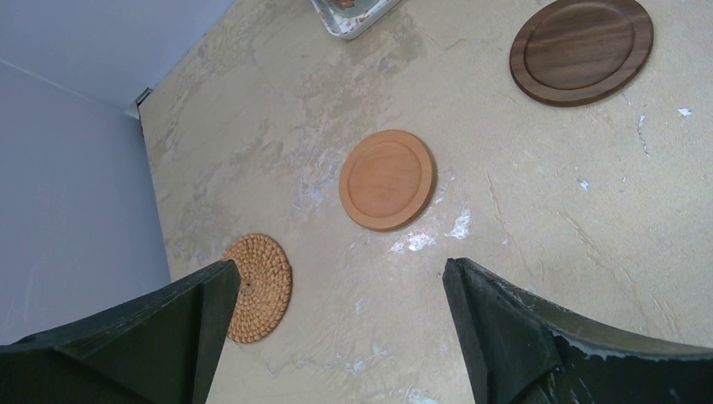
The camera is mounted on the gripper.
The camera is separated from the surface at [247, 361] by 348 mm.
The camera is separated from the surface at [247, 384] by 342 mm.
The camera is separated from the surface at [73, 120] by 509 mm.
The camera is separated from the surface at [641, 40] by 240 mm.
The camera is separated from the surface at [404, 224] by 298 mm.
